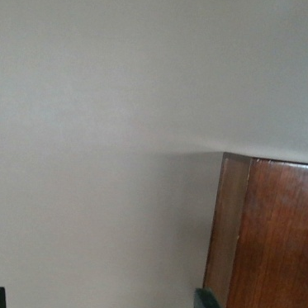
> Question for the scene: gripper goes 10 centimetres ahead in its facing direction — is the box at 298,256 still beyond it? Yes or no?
yes
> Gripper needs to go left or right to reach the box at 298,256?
right
